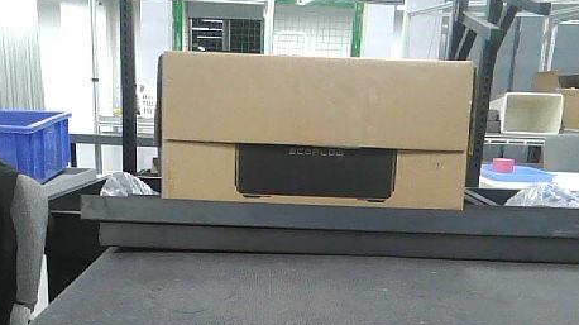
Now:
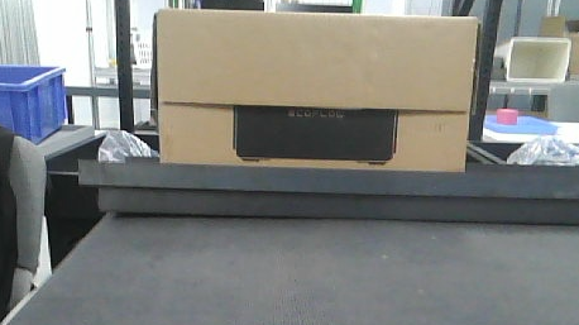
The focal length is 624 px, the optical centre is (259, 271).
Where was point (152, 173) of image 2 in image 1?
[154, 208]
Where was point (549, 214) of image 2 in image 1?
[548, 252]
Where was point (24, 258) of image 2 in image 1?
[23, 294]
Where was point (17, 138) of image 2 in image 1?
[20, 176]
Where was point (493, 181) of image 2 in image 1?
[492, 219]
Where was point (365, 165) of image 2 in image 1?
[365, 202]
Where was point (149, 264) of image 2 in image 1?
[149, 295]
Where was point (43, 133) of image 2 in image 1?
[47, 175]
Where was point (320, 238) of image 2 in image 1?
[320, 272]
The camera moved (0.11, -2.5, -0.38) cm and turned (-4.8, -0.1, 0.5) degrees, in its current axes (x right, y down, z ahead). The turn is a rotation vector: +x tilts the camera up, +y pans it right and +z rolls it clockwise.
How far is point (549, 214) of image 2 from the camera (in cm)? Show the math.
In image 1: (548, 252)
Lens distortion: small
Without the rotation = (548, 252) rotated by (4.8, 0.1, -0.5) degrees = (551, 197)
Parallax in y = 197 − 214 = -17 px
Pixels from centre = 197 − 271 = -74 px
Depth = (focal length × move down − pixels from centre × move ahead) / parallax = (624 × (-2.5) − (-74) × (-0.38)) / (-17) = (-1560 − 28.12) / (-17) = -1588.12 / (-17) = 93.4 cm
